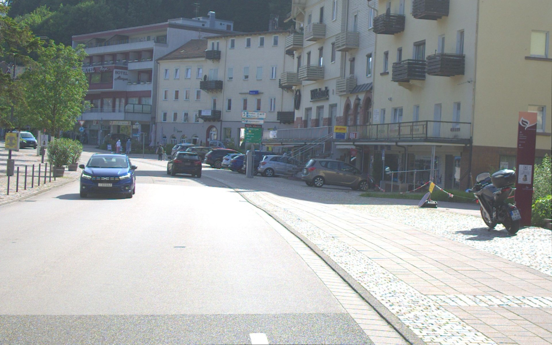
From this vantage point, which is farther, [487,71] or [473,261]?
[487,71]

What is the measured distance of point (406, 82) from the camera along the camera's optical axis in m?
57.8

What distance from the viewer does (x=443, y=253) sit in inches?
638

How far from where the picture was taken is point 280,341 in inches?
325

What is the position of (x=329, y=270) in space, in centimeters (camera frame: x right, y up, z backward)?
(76, -139, -1348)

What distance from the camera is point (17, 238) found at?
58.3ft

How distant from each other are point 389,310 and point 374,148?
53.1m

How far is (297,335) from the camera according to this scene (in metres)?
8.52

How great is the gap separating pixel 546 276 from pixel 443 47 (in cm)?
4220

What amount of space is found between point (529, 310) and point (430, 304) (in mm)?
1029

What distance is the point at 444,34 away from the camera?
179ft

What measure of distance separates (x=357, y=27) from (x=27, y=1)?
108 feet

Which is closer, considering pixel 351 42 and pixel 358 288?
pixel 358 288

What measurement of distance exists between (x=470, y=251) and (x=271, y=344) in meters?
9.25

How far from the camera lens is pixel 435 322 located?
9366 millimetres

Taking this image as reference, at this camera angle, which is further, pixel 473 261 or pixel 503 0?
pixel 503 0

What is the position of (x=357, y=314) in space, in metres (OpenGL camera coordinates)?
(0.82, -1.43, -9.77)

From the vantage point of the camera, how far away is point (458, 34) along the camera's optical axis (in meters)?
52.5

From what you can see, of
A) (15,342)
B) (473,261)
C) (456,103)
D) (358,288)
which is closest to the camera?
(15,342)

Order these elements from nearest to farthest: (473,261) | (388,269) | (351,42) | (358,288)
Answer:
(358,288) → (388,269) → (473,261) → (351,42)

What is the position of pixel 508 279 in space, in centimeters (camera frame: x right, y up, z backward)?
(309, -145, -1301)

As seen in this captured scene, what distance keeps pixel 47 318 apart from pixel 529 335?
14.4 ft

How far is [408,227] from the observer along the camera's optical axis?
22061mm
